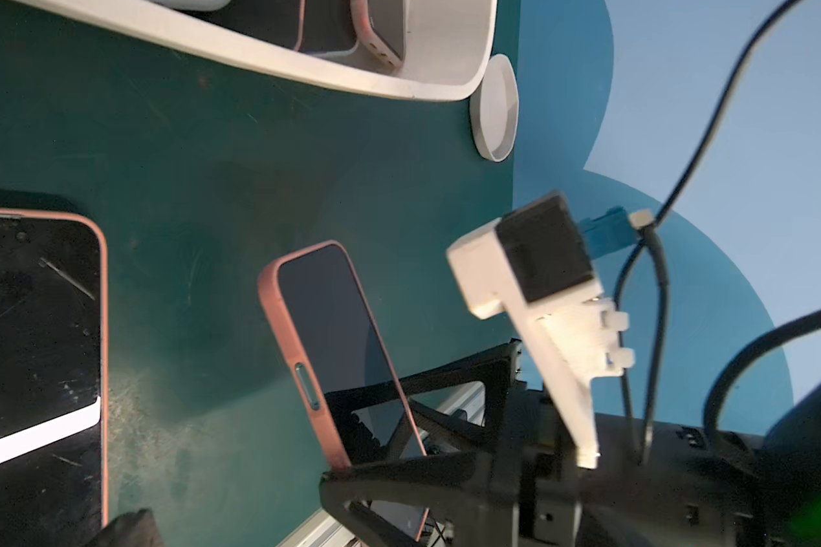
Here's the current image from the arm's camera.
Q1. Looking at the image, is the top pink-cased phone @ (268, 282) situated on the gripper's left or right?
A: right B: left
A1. B

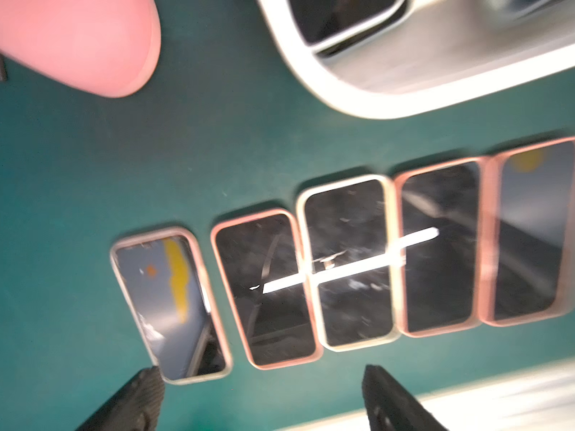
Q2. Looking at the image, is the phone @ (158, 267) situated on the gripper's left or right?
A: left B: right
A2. A

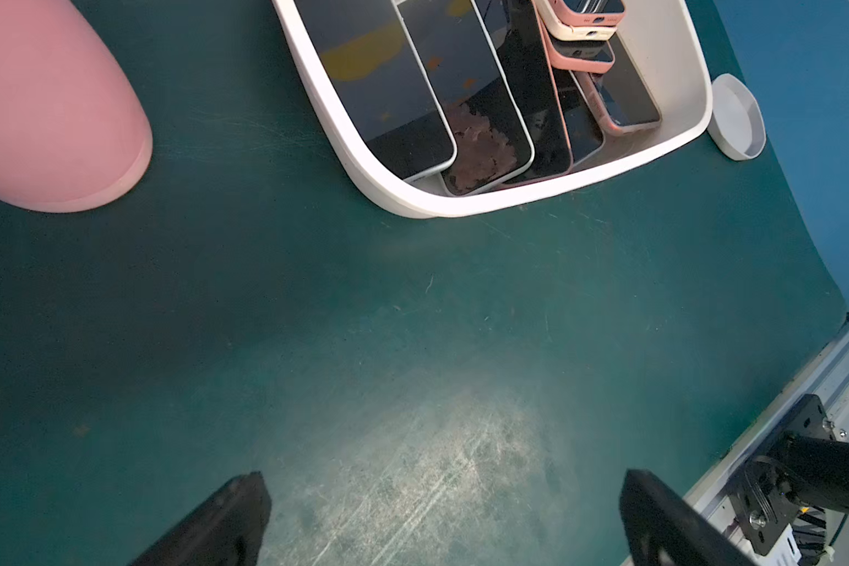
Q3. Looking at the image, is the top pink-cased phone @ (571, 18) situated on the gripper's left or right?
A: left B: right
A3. B

